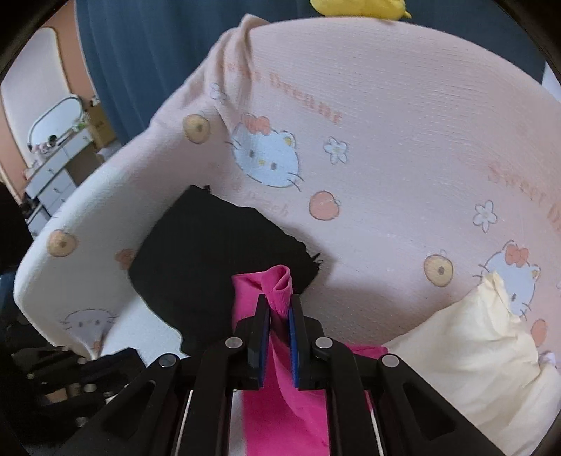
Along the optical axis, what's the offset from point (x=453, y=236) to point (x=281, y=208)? approx. 0.165 m
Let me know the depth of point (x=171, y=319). approx. 0.267 m
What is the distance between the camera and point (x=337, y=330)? approx. 0.316 m
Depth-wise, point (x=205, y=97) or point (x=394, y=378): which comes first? point (x=394, y=378)
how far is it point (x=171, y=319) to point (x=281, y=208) approx. 0.296 m
